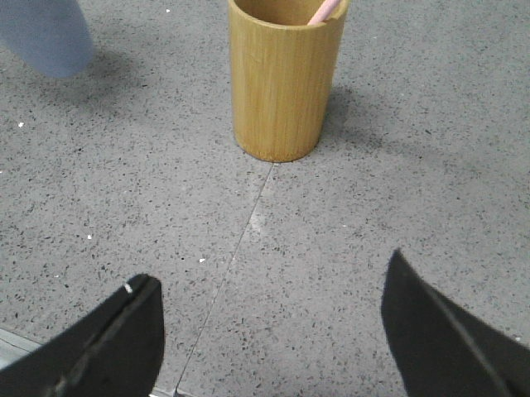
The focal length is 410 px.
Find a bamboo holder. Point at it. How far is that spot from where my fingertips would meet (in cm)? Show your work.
Where the fingertips would meet: pixel (272, 300), depth ≈ 11.7 cm
Bamboo holder: pixel (282, 57), depth ≈ 26.8 cm
Forward = object depth - fingertip depth = 26.8 - 11.7 = 15.1 cm
Right of the fingertips ≈ 1.0 cm
Down from the fingertips ≈ -11.8 cm
Total distance = √(forward² + right² + down²) = √(15.1² + 1.0² + (-11.8)²) = 19.2 cm
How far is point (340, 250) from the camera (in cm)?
30.8
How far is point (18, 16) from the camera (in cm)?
29.7
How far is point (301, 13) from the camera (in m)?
0.316
